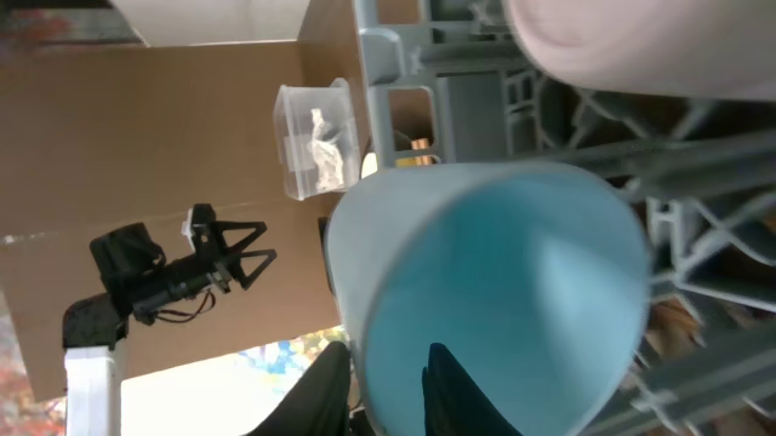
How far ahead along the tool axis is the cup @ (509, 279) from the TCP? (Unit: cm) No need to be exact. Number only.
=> 5
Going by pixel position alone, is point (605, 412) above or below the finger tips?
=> below
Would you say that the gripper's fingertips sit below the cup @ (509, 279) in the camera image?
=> yes
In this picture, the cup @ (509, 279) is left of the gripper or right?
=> right
